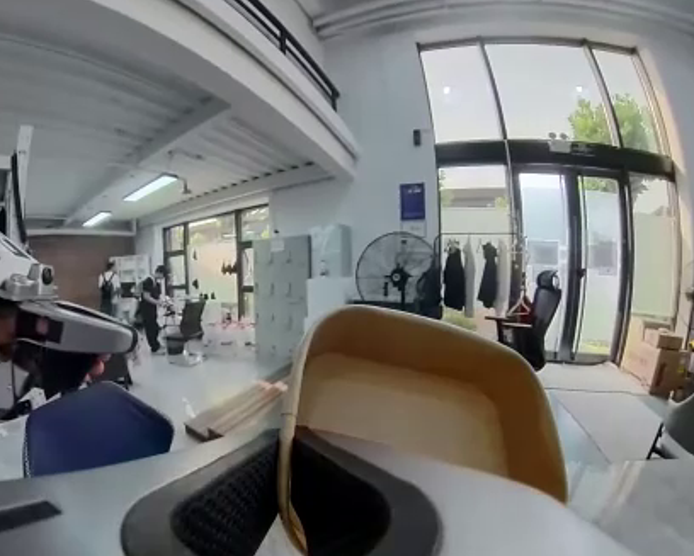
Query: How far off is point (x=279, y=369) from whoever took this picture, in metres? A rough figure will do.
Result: 3.05 m.
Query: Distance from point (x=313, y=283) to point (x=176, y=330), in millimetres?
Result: 2315 mm.
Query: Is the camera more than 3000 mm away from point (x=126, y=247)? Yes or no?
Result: Yes.
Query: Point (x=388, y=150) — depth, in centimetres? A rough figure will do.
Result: 325 cm.
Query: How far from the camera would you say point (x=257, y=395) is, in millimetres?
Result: 2260 mm.
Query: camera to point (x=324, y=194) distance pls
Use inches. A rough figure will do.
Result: 140 in.
